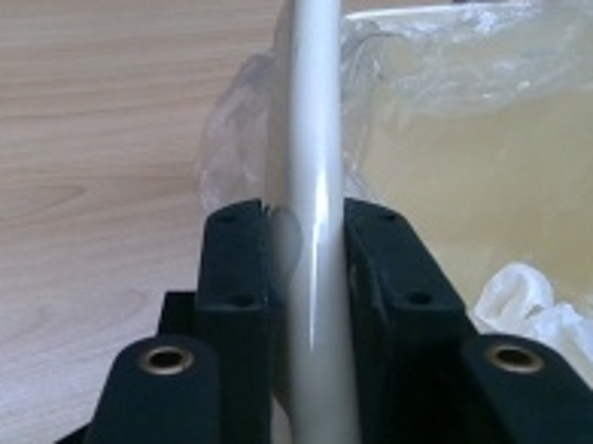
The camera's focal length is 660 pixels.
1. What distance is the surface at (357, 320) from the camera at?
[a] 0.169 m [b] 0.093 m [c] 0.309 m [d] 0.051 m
b
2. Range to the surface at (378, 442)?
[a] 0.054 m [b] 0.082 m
b
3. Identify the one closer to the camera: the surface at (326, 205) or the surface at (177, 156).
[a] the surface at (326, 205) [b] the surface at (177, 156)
a
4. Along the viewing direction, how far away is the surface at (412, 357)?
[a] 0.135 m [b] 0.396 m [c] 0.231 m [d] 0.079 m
d
